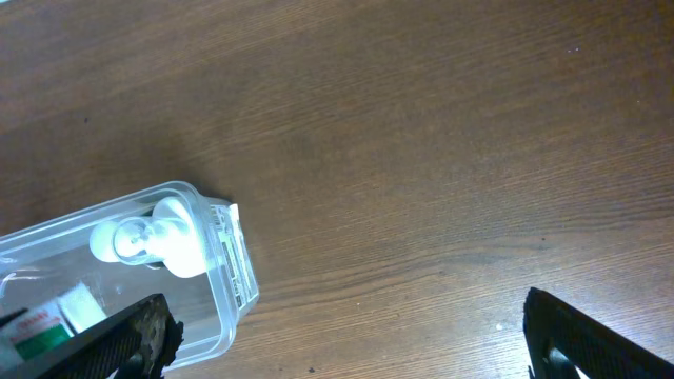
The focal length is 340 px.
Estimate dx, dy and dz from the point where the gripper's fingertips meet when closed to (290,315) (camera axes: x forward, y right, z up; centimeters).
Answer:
(24.5, -4.3, -9.2)

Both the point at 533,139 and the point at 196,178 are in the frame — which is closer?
the point at 533,139

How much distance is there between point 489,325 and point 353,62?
0.940 feet

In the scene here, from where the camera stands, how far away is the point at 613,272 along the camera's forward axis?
0.31m

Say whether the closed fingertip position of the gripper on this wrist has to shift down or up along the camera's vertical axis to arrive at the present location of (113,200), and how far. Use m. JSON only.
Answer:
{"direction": "up", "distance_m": 0.025}

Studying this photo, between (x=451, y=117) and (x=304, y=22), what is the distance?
0.587ft

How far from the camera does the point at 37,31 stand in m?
0.39

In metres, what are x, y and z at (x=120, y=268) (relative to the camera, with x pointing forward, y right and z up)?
(0.362, -0.228, -0.086)

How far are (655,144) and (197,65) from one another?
1.485ft

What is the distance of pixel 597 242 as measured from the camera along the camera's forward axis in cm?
31.0

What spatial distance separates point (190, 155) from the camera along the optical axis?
1.181 feet

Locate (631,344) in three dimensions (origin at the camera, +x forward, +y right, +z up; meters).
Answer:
(0.064, 0.056, -0.030)

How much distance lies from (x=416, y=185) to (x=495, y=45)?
0.16m

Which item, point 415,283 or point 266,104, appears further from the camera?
point 266,104

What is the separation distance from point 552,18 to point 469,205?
0.650 ft

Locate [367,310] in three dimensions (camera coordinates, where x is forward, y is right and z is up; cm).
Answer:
(33.1, 3.2, -11.8)

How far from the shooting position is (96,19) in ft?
1.26

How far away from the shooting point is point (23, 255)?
0.37 meters

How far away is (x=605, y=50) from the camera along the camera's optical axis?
0.32 meters

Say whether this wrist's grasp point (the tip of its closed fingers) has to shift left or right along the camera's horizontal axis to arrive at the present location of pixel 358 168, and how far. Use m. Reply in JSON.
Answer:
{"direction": "right", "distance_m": 0.025}

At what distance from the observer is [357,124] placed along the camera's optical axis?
1.121 ft

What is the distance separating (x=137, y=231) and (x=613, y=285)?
40.4 centimetres

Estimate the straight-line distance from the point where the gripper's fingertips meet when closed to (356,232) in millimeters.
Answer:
243

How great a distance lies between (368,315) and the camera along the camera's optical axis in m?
0.33

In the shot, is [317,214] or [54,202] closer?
[317,214]
